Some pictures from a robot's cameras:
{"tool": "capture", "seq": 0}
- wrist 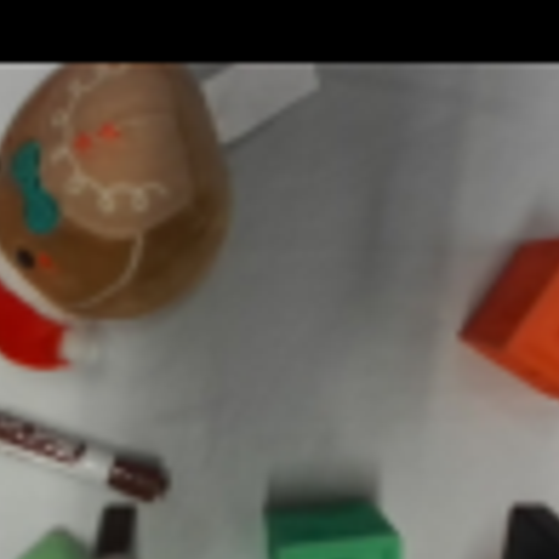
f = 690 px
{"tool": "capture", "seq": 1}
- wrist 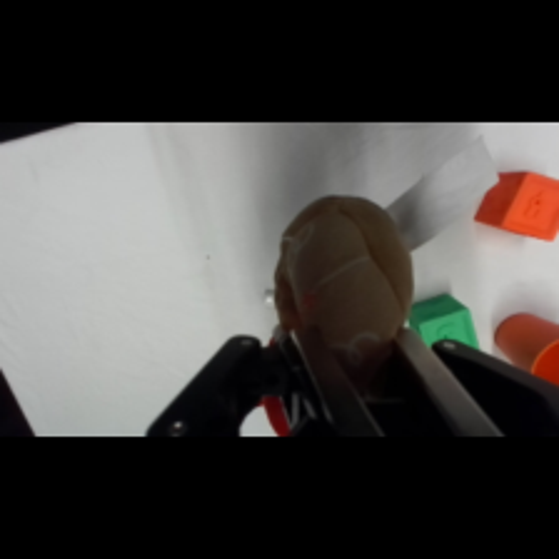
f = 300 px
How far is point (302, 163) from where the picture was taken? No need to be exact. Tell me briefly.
I'd estimate 350 mm.

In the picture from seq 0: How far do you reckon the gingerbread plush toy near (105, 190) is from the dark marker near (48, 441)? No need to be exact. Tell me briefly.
It comes to 138 mm.

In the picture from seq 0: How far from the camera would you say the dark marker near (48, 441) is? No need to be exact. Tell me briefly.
324 mm, roughly.

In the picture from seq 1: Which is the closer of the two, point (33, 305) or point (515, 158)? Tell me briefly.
Going with point (515, 158).

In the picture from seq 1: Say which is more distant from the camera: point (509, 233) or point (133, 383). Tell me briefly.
Point (133, 383), it's more distant.

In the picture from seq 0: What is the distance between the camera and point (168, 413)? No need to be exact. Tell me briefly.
343 mm, roughly.

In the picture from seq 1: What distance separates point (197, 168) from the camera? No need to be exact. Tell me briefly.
Point (197, 168) sits about 359 mm away.

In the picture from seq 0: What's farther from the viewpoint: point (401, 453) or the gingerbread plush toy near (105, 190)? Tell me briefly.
Looks like point (401, 453).

